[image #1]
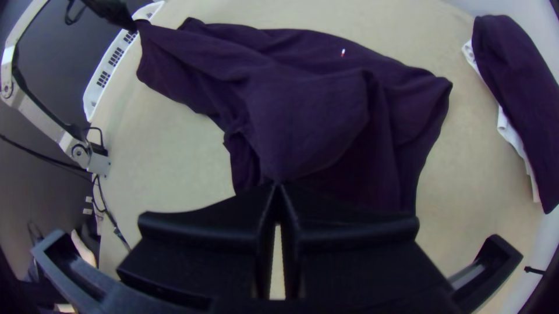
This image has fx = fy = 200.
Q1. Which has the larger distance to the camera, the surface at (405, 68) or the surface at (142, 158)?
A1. the surface at (142, 158)

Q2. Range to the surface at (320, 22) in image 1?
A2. 29.8 cm

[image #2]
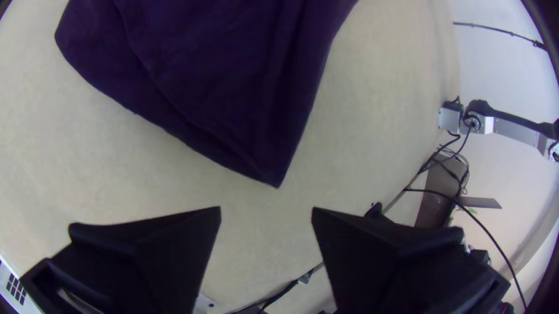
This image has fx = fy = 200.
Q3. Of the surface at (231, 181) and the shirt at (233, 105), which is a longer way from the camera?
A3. the surface at (231, 181)

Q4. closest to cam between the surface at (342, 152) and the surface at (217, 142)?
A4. the surface at (217, 142)

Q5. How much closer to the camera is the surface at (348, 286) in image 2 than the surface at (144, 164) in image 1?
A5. 25.7 cm

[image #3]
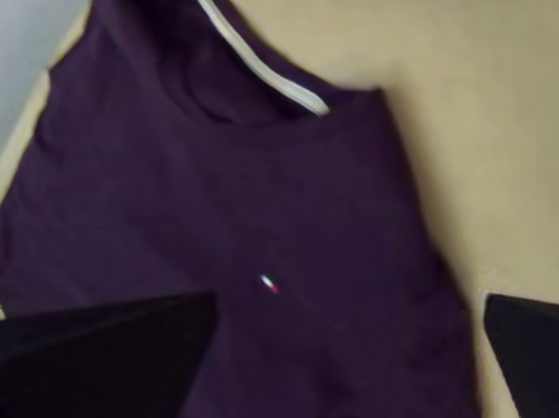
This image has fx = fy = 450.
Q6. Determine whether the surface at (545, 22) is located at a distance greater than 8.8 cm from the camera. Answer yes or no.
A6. yes

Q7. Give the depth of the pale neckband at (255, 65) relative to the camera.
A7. 29.2 cm

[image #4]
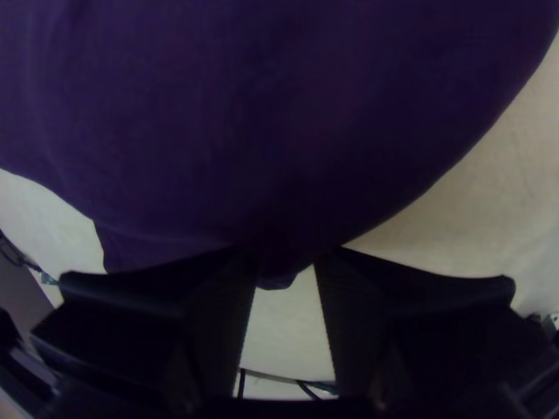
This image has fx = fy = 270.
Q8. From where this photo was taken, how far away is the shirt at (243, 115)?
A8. 10.7 cm

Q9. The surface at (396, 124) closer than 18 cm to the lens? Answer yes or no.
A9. yes

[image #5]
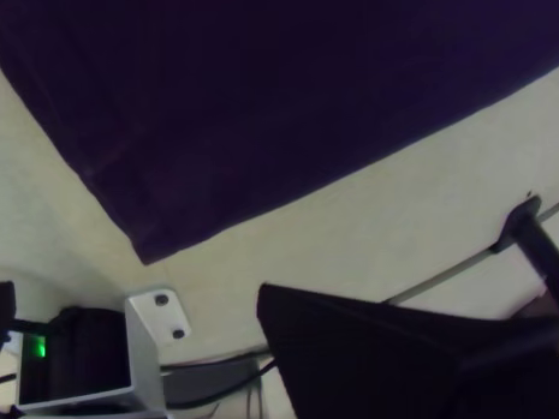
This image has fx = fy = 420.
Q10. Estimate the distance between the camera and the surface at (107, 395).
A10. 17.1 cm

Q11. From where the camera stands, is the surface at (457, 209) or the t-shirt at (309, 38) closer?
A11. the t-shirt at (309, 38)

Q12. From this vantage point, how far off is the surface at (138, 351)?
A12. 20.3 cm

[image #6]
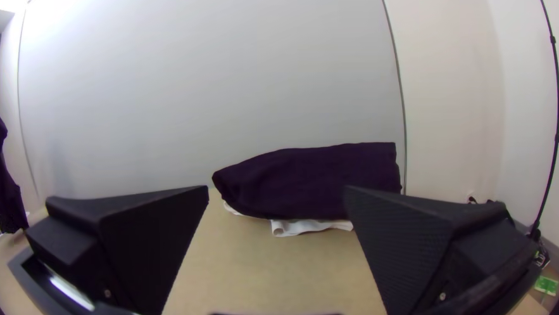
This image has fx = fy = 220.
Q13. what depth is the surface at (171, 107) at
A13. 61.7 cm

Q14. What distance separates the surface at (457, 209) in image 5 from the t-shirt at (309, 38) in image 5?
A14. 17.8 cm

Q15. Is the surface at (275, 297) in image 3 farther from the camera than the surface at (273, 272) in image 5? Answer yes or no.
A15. yes

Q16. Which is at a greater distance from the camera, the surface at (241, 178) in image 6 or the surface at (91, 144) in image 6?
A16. the surface at (91, 144) in image 6

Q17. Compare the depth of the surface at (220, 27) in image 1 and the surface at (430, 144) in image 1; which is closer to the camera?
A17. the surface at (430, 144) in image 1

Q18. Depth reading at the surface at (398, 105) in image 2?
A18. 25.1 cm

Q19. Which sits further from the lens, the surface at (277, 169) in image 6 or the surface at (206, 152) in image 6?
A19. the surface at (206, 152) in image 6

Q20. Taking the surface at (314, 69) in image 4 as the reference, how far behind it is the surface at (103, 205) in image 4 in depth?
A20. 4.2 cm

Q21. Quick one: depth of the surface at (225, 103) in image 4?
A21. 10.6 cm

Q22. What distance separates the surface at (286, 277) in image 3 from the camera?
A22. 28.4 cm

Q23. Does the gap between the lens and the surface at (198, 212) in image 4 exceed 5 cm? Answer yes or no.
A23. yes

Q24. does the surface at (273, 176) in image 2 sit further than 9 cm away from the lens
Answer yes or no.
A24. yes

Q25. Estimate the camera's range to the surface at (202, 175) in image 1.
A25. 27.4 cm

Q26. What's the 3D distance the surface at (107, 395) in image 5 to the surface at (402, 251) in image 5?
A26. 20.5 cm

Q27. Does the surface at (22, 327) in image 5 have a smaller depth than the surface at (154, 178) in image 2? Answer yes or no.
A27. no

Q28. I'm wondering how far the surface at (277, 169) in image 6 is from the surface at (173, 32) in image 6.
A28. 56.2 cm

